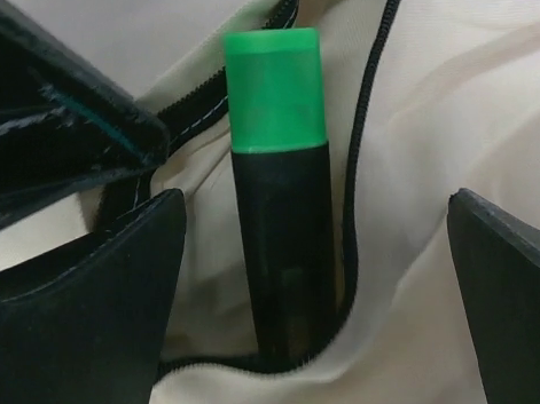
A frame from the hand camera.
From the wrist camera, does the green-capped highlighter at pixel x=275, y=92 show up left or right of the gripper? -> The green-capped highlighter at pixel x=275, y=92? left.
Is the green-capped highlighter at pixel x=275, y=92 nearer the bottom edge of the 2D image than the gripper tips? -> No.
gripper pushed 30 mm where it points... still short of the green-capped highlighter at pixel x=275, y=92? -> no
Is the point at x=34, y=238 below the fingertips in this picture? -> Yes.
